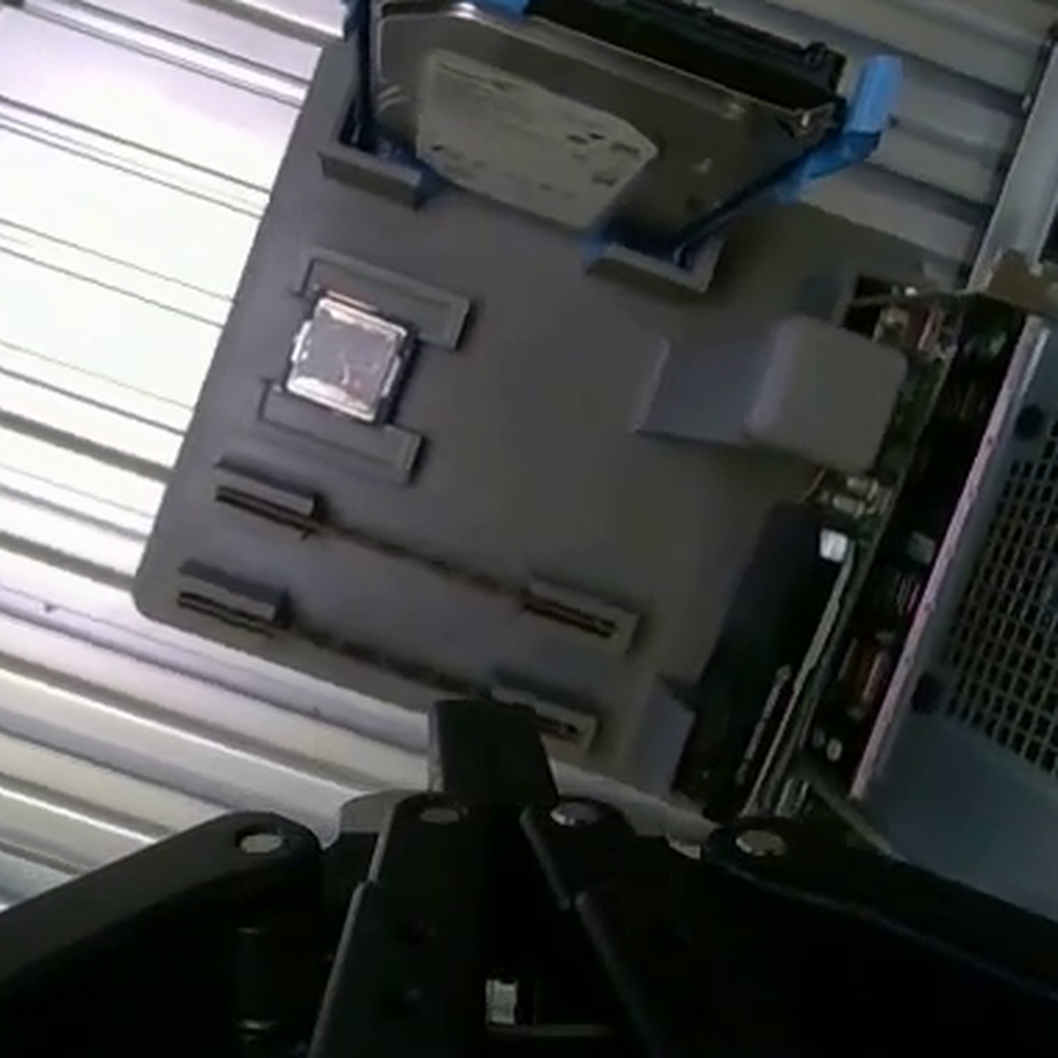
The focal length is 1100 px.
Measured across, the small square chip comes to 4 centimeters.
The z-distance from the camera to the small square chip is 35 centimeters.
